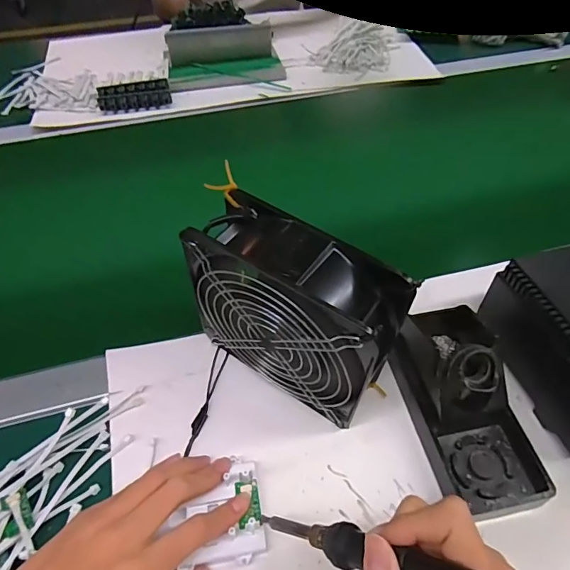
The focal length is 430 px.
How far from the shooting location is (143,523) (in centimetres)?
26.1

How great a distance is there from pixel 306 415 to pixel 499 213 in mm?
556

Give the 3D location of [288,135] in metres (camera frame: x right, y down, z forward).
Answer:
(0.007, -0.253, 0.732)

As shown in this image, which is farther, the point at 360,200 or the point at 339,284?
the point at 360,200

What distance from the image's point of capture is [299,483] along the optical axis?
32.7 centimetres

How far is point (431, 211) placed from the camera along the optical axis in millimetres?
775

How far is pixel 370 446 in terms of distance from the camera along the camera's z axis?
1.143 ft

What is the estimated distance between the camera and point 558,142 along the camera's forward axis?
668 mm

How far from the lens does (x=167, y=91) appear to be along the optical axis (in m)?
0.656

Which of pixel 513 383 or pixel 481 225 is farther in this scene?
pixel 481 225

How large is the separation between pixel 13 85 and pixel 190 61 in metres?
0.283

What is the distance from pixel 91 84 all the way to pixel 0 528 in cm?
64.3

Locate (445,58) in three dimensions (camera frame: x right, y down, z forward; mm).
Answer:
(275, -388, 742)

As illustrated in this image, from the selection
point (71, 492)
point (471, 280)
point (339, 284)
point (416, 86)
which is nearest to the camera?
point (339, 284)

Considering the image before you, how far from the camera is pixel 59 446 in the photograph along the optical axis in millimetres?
333

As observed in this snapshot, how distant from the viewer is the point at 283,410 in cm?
36.5

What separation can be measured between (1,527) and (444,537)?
292 mm

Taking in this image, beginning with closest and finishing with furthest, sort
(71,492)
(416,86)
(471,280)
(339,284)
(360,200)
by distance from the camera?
(339,284)
(71,492)
(471,280)
(416,86)
(360,200)

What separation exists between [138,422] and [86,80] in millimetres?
597

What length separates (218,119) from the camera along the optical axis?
688mm

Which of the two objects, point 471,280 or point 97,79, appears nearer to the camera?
point 471,280

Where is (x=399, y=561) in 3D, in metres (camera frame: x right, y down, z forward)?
(0.054, 0.131, 0.206)

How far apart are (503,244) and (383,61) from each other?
1.219 feet
